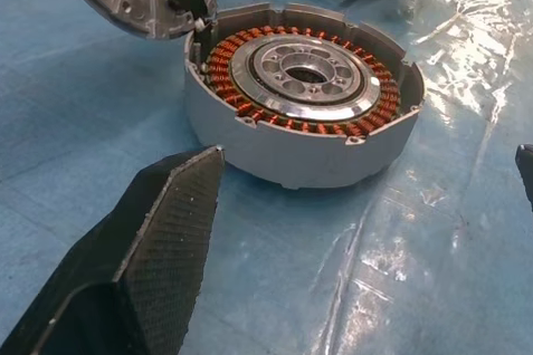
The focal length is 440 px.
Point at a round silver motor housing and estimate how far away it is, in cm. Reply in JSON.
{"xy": [295, 160], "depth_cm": 14.2}
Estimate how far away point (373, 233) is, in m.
0.161
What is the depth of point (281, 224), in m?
0.154
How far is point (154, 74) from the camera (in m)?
0.195
